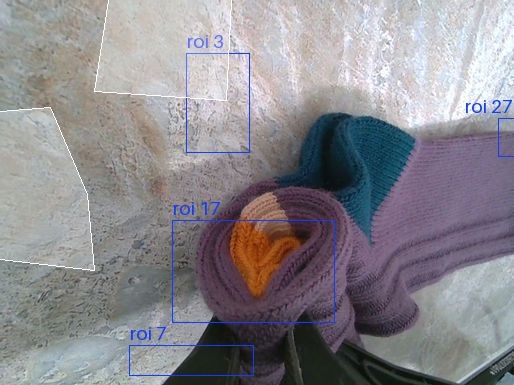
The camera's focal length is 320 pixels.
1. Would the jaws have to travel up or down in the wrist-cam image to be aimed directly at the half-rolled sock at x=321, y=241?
Up.
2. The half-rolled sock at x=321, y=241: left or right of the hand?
Right.
